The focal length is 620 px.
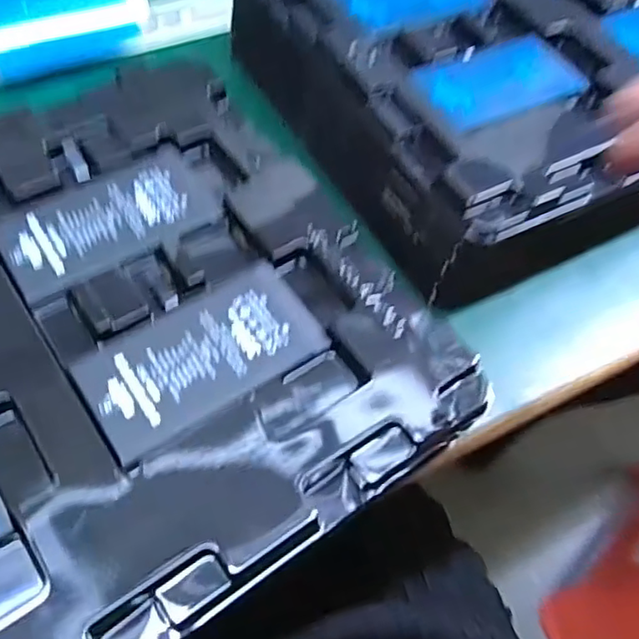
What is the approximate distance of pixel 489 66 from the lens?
31.6cm

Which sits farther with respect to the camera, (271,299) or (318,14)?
(318,14)

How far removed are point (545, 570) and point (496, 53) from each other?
0.881m

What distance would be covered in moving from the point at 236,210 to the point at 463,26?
16.5 centimetres

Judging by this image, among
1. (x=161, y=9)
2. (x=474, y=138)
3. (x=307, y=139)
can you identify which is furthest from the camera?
(x=161, y=9)

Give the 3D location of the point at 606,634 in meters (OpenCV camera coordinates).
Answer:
(0.400, 0.443, 0.909)

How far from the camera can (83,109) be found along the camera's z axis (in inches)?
10.44

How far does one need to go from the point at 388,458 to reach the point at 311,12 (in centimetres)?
22.9

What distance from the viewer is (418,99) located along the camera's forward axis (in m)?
0.289

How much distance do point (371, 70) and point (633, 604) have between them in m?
0.873

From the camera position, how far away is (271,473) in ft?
0.667

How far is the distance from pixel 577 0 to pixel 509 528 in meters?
0.856

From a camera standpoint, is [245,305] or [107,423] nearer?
[107,423]

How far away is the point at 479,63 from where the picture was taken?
1.037ft

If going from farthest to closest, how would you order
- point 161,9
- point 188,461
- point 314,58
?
point 161,9 → point 314,58 → point 188,461

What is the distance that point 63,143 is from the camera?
257mm

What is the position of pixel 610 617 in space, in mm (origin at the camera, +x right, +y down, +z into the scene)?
(404, 418, 907)

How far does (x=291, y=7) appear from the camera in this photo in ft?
1.052

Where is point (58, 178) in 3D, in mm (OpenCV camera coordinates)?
(-111, -60, 253)

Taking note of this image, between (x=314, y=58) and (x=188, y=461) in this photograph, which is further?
(x=314, y=58)

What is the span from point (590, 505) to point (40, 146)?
92.2cm

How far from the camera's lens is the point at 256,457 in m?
0.205

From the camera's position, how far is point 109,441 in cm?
20.0
